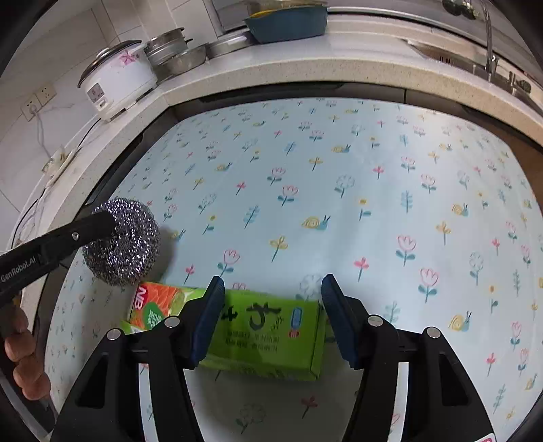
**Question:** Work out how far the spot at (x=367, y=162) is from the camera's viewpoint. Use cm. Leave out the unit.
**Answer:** 18.4

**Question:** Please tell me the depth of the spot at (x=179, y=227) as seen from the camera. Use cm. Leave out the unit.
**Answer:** 20.0

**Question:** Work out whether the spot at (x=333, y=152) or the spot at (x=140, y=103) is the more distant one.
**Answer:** spot at (x=140, y=103)

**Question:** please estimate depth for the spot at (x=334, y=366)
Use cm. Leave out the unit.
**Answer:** 10.2

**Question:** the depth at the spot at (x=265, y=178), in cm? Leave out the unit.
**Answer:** 20.5

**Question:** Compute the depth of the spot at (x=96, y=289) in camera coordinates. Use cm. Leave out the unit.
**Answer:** 18.8

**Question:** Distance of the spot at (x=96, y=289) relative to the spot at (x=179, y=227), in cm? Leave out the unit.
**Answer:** 14.8

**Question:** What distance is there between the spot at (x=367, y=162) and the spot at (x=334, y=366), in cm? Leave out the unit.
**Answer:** 17.6

